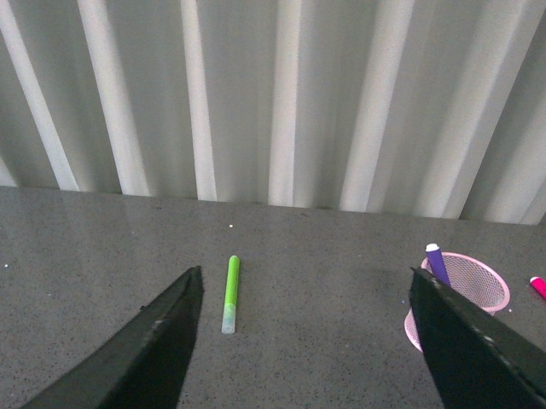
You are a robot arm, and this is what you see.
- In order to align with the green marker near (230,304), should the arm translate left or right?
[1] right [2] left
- [2] left
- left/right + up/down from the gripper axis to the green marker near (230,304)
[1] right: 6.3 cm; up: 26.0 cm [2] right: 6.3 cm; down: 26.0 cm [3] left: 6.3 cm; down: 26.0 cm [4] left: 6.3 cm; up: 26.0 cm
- [3] left: 6.3 cm; down: 26.0 cm
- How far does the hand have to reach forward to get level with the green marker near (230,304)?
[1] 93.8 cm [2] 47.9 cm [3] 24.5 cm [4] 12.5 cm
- [3] 24.5 cm
